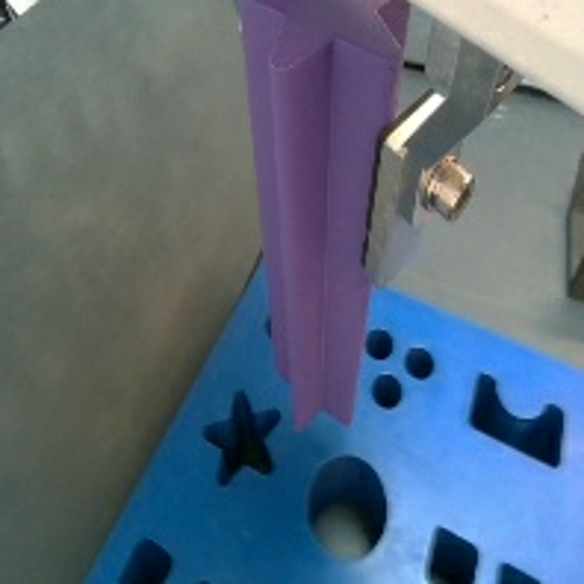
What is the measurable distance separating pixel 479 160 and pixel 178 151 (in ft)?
0.97

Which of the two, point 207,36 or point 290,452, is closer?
point 290,452

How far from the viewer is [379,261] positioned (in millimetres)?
147

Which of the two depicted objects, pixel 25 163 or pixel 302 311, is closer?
pixel 302 311

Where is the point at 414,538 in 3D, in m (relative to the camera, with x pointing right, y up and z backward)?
(0.063, -0.094, -0.232)

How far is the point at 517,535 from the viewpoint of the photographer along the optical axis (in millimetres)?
230

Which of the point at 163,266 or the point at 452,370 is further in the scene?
the point at 163,266

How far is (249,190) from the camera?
15.87 inches

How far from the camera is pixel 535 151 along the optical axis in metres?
0.47

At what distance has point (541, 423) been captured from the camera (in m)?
0.27

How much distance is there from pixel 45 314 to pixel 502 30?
271 mm

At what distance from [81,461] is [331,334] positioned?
172mm

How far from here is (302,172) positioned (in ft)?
0.45

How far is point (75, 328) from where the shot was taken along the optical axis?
282 mm

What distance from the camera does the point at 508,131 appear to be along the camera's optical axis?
19.07 inches

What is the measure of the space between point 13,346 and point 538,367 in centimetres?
30.7

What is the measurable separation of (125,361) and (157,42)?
19.1 centimetres

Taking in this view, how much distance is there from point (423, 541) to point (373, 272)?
13.3cm

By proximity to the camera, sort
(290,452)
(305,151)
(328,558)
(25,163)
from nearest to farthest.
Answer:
(305,151) < (328,558) < (290,452) < (25,163)

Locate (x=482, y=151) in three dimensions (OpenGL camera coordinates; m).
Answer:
(0.195, 0.108, -0.467)

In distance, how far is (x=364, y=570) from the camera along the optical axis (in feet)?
0.74

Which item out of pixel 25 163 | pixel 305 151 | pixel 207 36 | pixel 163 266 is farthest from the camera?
pixel 207 36

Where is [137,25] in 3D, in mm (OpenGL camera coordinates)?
(-118, 153, -354)
